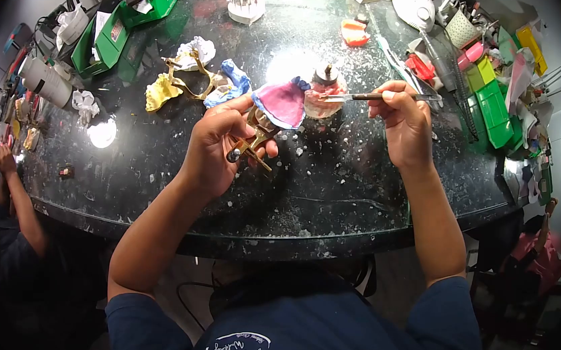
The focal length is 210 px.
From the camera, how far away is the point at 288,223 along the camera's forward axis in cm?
27.3

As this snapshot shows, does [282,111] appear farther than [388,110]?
No

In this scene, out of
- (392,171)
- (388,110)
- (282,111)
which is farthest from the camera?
(392,171)

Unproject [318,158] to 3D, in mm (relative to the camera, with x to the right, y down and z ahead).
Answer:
(53, -23, 285)

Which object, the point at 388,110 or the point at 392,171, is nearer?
the point at 388,110

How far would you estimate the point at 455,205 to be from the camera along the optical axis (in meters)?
0.286

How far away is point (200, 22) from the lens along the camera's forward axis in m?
0.304

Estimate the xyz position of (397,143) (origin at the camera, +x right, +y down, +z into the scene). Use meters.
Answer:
(0.154, -0.040, 0.239)

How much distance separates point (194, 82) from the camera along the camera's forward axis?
28.8cm

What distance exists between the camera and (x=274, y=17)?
31.3 cm

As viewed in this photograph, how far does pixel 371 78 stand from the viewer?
1.004 ft

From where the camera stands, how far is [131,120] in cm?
27.4

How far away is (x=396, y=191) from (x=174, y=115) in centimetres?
36.6

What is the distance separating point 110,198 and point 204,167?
0.235 meters

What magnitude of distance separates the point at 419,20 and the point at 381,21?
0.119 metres

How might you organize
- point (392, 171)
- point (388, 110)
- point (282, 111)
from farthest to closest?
point (392, 171) > point (388, 110) > point (282, 111)

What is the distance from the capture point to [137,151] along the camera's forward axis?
0.270 metres

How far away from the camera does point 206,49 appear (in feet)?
0.865

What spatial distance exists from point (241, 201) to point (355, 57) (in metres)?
0.311

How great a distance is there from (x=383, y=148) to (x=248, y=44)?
11.22 inches

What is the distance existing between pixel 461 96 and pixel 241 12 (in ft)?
1.725

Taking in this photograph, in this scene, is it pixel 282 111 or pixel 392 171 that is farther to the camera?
pixel 392 171

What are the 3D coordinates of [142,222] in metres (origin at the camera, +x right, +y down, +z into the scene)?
(-0.162, 0.058, 0.198)
